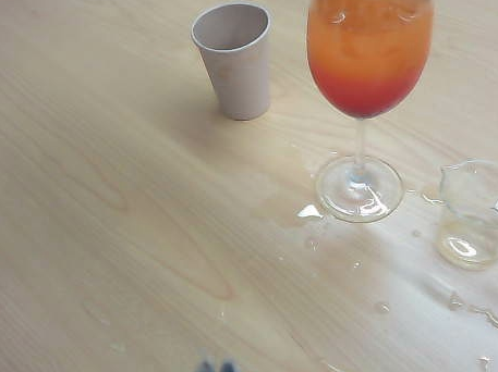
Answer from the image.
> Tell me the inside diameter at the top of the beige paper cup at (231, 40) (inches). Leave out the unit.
2.7
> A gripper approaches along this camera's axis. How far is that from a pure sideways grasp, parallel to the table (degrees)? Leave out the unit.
50
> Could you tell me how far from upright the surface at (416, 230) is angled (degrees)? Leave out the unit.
90
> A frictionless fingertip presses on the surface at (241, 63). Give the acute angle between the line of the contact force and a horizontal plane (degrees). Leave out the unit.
10
